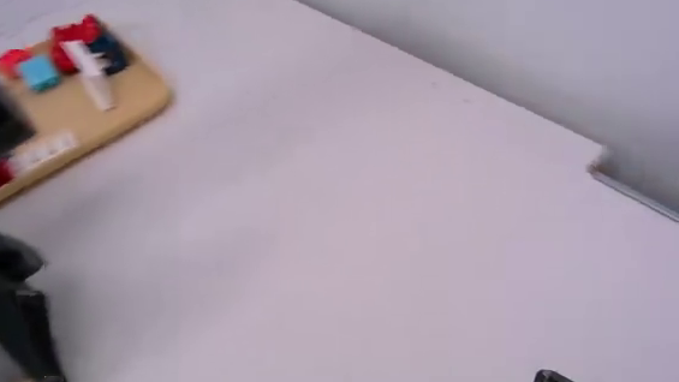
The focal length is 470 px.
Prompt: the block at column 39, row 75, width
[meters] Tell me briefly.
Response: To grasp the block at column 39, row 75, the gripper must open about 0.036 m.

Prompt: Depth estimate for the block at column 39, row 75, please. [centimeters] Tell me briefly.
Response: The block at column 39, row 75 is at a depth of 53.0 cm.

